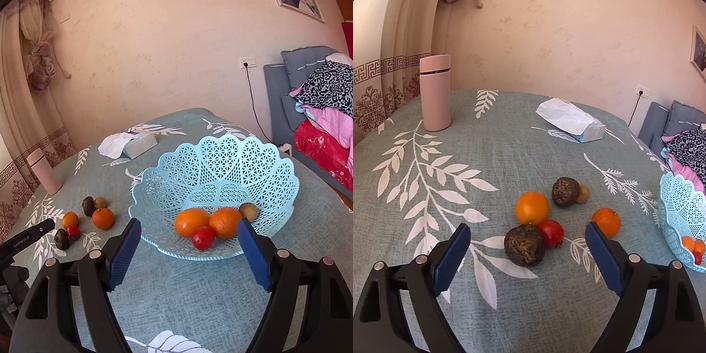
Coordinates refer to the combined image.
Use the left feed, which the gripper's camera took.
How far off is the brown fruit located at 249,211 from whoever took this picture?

about 0.181 m

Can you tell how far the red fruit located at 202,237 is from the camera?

about 0.162 m

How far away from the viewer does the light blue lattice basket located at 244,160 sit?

about 0.256 m

